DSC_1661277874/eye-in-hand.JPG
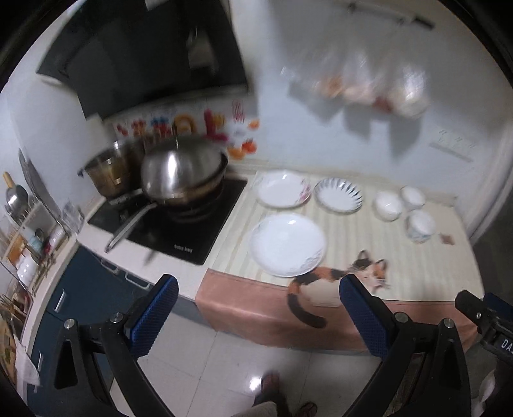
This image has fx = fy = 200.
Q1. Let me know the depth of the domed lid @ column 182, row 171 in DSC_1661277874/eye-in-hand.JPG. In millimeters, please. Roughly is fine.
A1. around 543 mm

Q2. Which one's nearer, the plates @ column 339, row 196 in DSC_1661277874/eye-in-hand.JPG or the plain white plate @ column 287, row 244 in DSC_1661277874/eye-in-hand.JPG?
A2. the plain white plate

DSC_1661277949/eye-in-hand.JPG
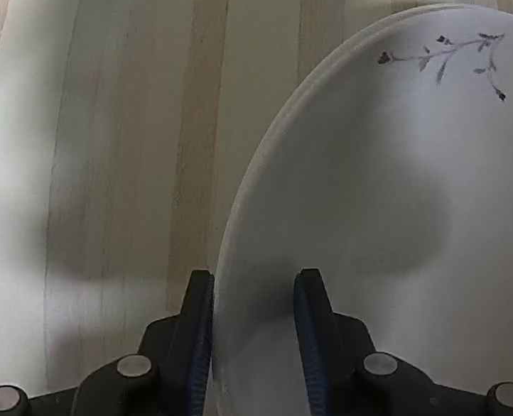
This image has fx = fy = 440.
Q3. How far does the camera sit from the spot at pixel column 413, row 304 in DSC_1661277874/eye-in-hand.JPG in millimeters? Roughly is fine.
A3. around 371 mm

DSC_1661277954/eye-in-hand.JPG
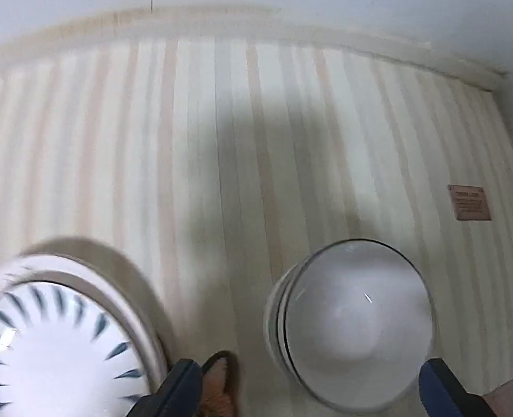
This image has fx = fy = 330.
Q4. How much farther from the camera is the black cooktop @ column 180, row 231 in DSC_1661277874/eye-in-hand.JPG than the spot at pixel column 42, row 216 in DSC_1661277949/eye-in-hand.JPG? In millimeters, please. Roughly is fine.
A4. 471 mm

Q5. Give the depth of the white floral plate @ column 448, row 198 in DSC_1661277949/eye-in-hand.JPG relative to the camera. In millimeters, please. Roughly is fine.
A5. around 154 mm

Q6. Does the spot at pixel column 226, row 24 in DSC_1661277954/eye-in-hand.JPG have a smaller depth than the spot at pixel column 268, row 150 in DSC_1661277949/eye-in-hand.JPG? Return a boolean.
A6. false

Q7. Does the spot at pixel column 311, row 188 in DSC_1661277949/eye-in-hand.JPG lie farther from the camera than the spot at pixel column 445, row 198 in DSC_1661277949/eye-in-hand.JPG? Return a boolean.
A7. false

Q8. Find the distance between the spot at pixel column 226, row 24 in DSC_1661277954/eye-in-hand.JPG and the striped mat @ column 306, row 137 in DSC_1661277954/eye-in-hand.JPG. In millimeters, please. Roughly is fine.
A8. around 170 mm

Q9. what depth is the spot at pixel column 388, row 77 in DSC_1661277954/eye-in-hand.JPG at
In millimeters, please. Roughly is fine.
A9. around 395 mm

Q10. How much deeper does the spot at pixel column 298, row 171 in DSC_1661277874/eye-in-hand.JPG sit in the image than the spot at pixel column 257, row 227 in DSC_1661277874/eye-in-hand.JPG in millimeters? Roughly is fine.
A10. around 201 mm

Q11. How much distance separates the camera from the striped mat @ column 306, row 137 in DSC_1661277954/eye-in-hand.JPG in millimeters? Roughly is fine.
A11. around 340 mm

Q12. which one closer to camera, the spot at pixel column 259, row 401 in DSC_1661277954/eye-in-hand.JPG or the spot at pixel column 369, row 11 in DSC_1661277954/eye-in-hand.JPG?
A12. the spot at pixel column 259, row 401 in DSC_1661277954/eye-in-hand.JPG

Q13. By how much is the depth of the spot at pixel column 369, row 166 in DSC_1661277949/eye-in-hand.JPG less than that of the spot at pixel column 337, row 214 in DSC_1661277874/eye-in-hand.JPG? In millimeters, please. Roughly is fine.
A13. 488 mm

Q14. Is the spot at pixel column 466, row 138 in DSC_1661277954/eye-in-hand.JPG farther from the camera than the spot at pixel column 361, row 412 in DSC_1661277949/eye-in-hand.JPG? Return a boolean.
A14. true

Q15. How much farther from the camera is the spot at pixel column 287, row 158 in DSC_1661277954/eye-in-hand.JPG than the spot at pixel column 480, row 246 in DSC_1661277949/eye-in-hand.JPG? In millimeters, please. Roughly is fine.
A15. 170 mm

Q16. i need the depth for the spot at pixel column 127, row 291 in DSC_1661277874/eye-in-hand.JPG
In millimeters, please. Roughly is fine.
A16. around 1021 mm

